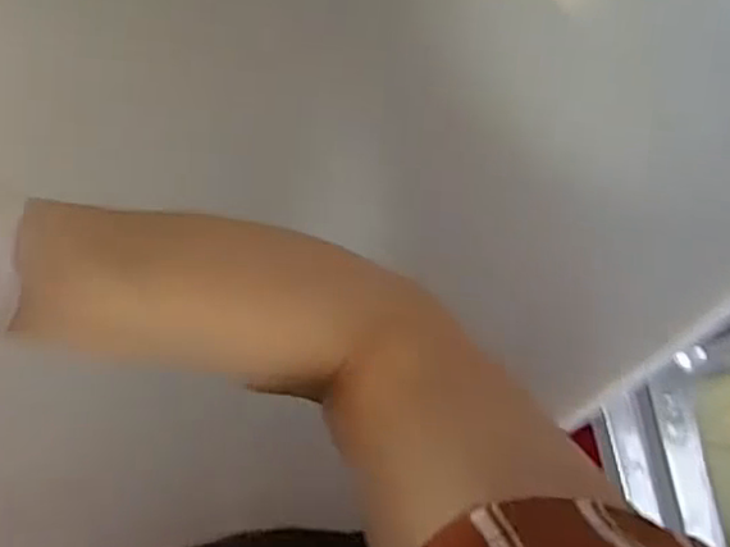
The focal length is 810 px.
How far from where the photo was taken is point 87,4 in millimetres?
577

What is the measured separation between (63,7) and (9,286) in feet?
1.198

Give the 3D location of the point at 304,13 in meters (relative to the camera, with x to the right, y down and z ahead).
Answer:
(-0.047, -0.197, 0.589)

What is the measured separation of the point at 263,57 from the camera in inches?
23.68

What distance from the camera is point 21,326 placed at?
0.952ft

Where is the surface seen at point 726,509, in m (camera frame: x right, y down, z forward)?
(0.380, 0.242, 0.905)

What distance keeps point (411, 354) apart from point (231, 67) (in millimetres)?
354

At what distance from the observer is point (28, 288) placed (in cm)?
28.7

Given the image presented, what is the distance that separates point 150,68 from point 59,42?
0.067 m

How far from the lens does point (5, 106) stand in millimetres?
572

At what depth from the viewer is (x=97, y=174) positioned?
601 millimetres

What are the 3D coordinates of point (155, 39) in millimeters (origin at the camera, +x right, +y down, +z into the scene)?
(-160, -179, 595)

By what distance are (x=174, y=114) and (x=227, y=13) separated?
0.286ft

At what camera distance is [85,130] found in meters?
0.596

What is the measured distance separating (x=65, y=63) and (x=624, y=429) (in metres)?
0.490

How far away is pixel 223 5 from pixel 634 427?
1.434 feet

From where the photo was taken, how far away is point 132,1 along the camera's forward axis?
587 millimetres

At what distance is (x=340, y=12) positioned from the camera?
57.8 cm
